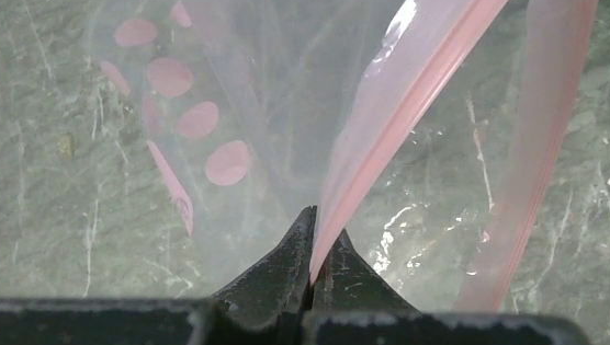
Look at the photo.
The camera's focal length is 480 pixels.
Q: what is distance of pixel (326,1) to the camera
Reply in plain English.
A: Around 34 centimeters.
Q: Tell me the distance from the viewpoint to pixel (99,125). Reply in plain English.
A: 39 centimeters from the camera.
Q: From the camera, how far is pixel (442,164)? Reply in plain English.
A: Pixel (442,164) sits about 33 centimeters away.
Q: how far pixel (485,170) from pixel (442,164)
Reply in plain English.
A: Somewhere around 3 centimeters.
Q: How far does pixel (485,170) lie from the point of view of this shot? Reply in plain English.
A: Maybe 33 centimeters.
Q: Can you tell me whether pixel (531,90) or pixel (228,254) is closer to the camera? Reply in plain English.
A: It's pixel (531,90).
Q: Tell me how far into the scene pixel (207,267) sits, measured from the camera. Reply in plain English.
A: Maybe 39 centimeters.
